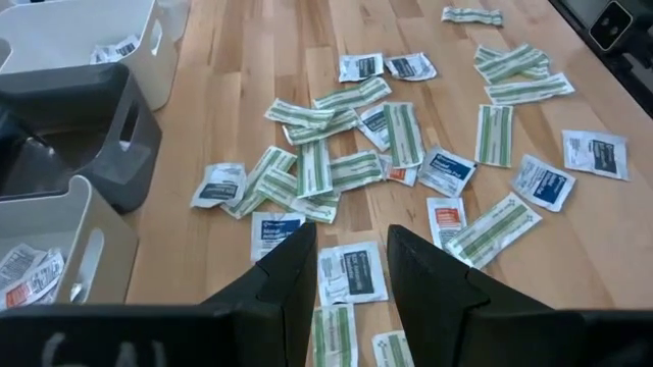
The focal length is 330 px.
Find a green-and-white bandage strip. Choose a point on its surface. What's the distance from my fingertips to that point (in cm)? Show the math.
Where the fingertips would meet: at (359, 244), depth ≈ 11.0 cm
Green-and-white bandage strip: at (513, 93), depth ≈ 37.9 cm
Forward = object depth - fingertip depth = 37.9 - 11.0 = 26.9 cm
Right of the fingertips ≈ 20.4 cm
Down from the fingertips ≈ -12.7 cm
Straight-line distance = √(forward² + right² + down²) = √(26.9² + 20.4² + (-12.7)²) = 36.1 cm
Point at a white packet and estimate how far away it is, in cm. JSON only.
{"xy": [543, 184], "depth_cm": 31.3}
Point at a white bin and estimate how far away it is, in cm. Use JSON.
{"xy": [68, 222], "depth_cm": 31.2}
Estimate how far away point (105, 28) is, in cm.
43.3
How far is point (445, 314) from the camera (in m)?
0.07
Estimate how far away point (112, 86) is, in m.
0.35
